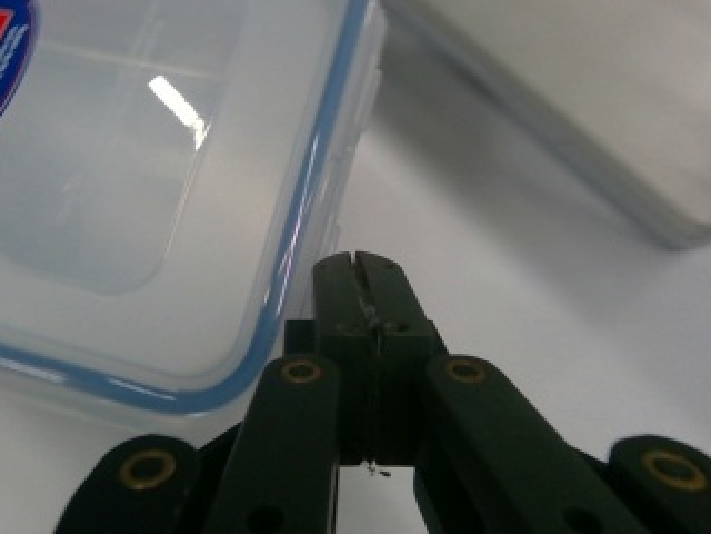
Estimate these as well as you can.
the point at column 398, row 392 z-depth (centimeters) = 7.8
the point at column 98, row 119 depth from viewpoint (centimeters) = 17.5
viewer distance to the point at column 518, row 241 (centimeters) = 17.7
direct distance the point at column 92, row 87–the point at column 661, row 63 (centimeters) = 21.1
